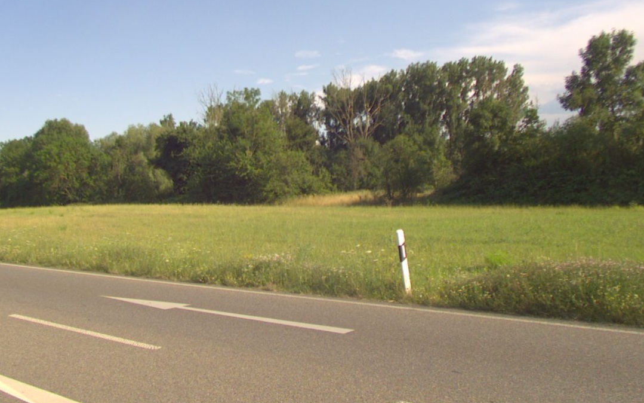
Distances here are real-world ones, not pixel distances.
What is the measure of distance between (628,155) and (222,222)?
26.0 meters

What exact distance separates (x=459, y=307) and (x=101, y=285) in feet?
22.1

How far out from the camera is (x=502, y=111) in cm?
4523

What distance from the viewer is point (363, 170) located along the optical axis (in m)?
80.9

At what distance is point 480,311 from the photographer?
27.3ft

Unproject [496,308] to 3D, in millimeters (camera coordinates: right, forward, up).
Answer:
(2292, 8284, -1383)

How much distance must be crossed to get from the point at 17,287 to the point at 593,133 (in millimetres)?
40139

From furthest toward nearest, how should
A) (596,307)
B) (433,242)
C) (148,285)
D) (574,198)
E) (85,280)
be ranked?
(574,198) → (433,242) → (85,280) → (148,285) → (596,307)

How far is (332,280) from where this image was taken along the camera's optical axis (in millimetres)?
10246

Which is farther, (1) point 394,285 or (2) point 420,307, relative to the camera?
(1) point 394,285

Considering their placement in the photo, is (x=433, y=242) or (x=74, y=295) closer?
(x=74, y=295)

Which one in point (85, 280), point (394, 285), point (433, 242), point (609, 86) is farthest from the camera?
point (609, 86)

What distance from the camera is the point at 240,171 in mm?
65682

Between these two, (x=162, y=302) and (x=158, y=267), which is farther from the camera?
(x=158, y=267)

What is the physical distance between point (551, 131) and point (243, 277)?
118 ft

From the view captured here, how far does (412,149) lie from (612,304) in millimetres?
41756

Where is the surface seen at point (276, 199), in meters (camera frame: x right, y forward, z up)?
(-5.33, 68.31, 0.25)

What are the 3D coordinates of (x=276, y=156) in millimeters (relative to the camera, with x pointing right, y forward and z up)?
(-4930, 62546, 4629)

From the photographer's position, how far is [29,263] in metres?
15.6

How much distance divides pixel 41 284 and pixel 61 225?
19.0 m

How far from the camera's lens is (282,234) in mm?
21156

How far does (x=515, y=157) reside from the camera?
148 ft

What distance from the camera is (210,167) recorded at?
7073 cm
